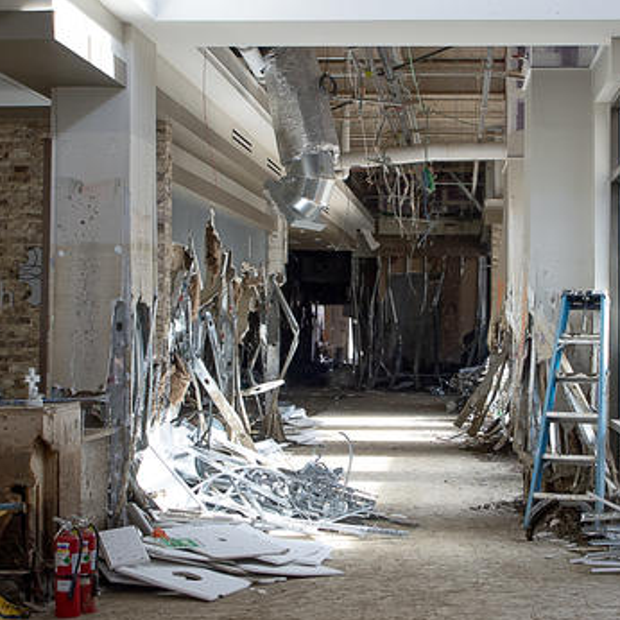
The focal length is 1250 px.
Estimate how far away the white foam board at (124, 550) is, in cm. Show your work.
Endpoints: (99, 552), (146, 544)
Real size: about 28.9 cm
Size in pixels = sqrt((146 - 99)^2 + (552 - 544)^2) = 48 px
Distance = focal length * real size / size in pixels = 1250 * 28.9 / 48 = 752.6 cm
